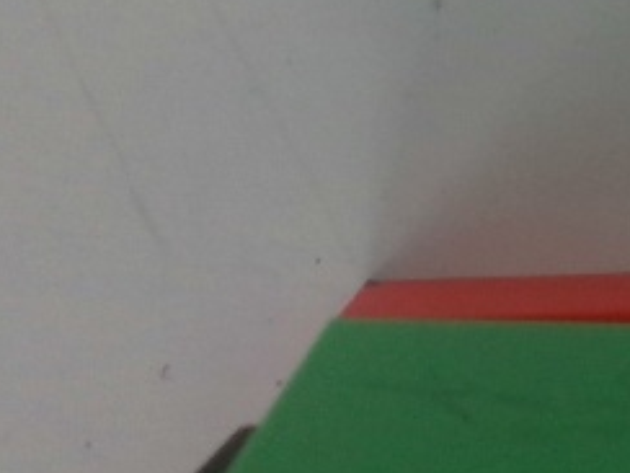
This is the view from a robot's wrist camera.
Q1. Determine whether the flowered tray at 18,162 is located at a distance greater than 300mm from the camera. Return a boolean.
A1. I can't tell, because I don't see any flowered tray.

Q2. Find a red cube. Give the pixel, then the depth in mm.
A2. 538,298, 180mm

